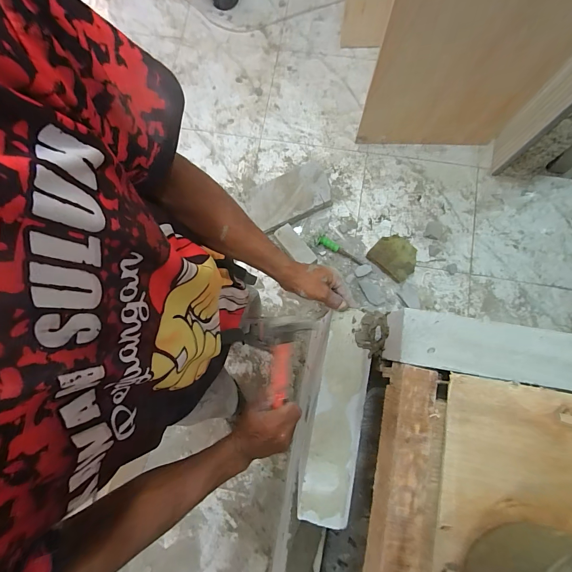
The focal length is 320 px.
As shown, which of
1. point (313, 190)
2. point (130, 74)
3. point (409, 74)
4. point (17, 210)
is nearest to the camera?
point (17, 210)

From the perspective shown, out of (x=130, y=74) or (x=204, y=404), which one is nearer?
(x=130, y=74)

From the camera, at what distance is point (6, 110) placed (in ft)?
0.496

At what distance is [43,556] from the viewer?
11.25 inches

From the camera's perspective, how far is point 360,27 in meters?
1.503

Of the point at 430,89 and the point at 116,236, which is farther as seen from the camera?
the point at 430,89

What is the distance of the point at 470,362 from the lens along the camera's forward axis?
0.419 metres

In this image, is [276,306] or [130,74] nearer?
[130,74]

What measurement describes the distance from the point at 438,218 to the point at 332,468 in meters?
1.197

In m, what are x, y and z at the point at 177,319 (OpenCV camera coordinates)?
(-0.115, 0.035, 0.338)

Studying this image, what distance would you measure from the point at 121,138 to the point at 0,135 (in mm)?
115

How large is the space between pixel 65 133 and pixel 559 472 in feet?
1.905

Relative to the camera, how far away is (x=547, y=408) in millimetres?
396

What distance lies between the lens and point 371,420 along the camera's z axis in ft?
4.042

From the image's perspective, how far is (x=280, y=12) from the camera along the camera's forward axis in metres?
1.580

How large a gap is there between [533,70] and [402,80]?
0.397 meters

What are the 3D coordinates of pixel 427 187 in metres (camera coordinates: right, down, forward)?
(0.617, -0.430, 1.391)

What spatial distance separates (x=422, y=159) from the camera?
4.630 ft

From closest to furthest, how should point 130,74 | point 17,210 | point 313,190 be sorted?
point 17,210, point 130,74, point 313,190

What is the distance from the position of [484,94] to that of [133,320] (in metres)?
1.375

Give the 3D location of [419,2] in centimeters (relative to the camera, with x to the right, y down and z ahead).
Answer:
(35.2, -74.8, 84.1)

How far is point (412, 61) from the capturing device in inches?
39.51

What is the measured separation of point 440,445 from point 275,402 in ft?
0.728
